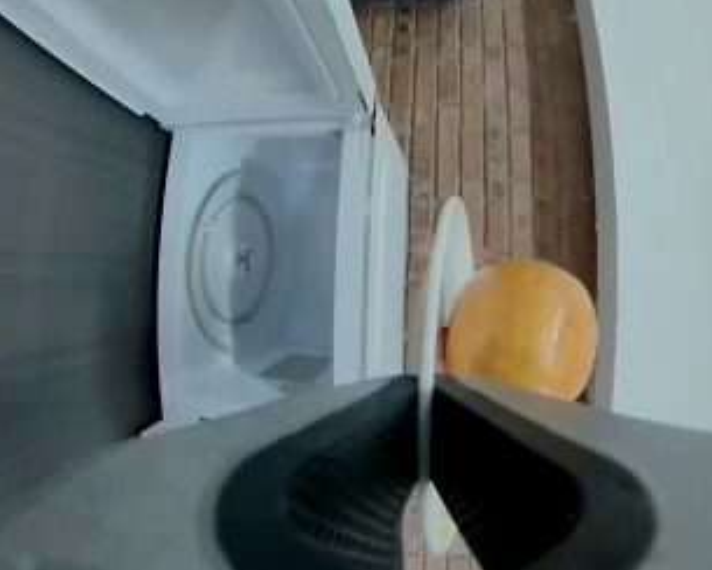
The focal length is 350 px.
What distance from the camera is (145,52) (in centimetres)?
23.4

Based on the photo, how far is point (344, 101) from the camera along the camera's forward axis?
11.09 inches

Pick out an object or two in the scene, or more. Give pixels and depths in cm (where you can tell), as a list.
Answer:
- food (519, 328): 11.7 cm
- plate (447, 281)

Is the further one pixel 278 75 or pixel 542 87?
pixel 542 87

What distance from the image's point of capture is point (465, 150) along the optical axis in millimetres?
760

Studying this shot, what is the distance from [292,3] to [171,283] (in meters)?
0.313

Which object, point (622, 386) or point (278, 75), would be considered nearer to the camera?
point (278, 75)

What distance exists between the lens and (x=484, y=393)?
98 millimetres

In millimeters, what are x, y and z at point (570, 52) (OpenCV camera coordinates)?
(543, -592, 668)

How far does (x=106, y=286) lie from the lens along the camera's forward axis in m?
0.338

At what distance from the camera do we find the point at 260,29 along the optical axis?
0.199 metres

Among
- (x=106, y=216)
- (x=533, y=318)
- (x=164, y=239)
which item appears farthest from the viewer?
(x=164, y=239)

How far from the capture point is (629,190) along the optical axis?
55.3 centimetres

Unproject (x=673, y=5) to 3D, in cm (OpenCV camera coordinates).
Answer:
(75.9, -65.9, 46.2)

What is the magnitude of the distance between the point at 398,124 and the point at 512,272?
77.5 centimetres

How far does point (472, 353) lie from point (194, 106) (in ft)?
1.134

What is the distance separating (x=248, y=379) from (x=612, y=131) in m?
0.779

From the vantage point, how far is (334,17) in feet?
0.588
